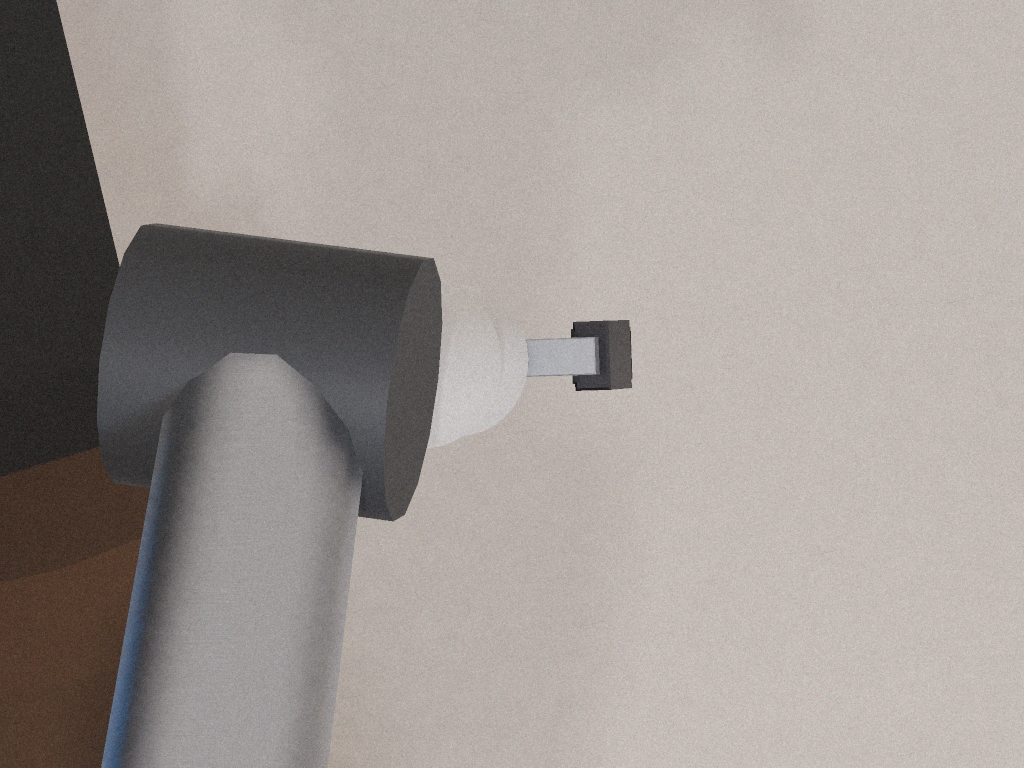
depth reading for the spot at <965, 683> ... 2.59 meters
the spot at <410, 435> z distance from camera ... 1.33 meters
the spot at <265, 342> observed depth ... 1.29 meters
